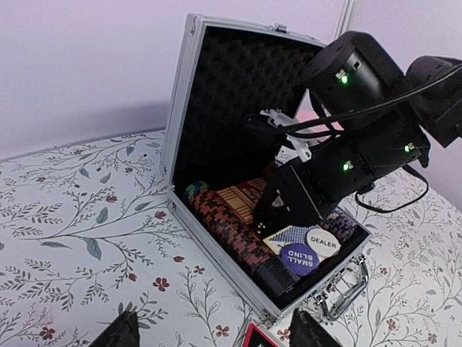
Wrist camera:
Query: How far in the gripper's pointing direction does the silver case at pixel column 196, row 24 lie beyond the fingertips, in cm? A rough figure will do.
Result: 19cm.
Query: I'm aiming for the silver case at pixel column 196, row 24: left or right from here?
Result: Left.
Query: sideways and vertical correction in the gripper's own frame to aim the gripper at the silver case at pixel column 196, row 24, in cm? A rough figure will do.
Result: Left by 2cm and up by 13cm.
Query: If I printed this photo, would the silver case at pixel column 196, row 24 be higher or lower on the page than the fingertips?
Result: Higher.
